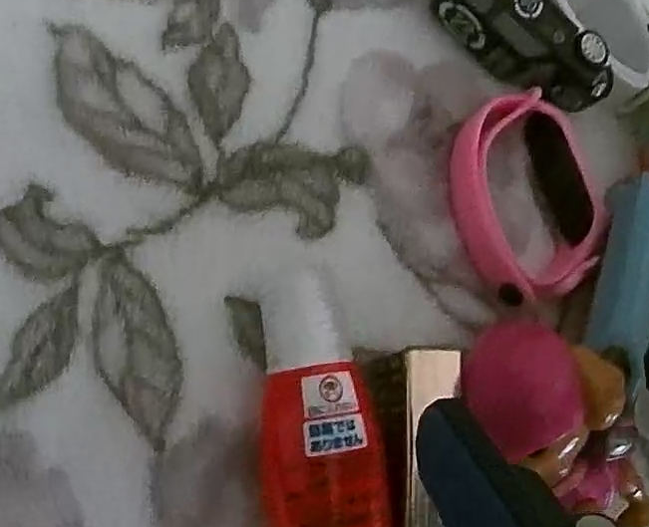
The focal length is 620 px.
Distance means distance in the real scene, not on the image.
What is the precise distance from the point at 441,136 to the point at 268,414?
9.9 centimetres

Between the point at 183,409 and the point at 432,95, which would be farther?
the point at 432,95

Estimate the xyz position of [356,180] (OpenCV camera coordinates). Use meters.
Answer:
(0.009, -0.022, 0.165)

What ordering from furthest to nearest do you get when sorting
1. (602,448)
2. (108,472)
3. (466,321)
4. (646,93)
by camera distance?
1. (646,93)
2. (466,321)
3. (602,448)
4. (108,472)

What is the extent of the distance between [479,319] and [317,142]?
0.217 ft

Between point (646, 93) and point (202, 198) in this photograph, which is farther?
point (646, 93)

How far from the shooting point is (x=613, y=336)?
146mm

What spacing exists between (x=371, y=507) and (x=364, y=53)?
128 mm

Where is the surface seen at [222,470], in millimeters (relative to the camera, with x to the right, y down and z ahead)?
(-22, 47, 131)

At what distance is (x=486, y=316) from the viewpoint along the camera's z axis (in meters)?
0.170

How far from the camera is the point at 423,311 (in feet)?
0.531

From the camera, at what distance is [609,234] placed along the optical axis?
16.9cm

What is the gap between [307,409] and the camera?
12.5 cm

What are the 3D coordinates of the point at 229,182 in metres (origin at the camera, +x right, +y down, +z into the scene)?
(-0.023, -0.020, 0.151)

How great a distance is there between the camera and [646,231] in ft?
0.525

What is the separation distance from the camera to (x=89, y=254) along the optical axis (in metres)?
0.132

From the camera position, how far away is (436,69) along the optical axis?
0.618 ft

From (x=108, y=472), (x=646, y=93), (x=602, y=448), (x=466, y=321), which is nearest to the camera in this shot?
(x=108, y=472)

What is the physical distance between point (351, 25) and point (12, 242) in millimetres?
119

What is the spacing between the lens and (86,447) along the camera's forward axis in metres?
0.121

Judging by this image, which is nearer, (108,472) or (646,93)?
(108,472)

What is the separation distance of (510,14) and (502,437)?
124mm
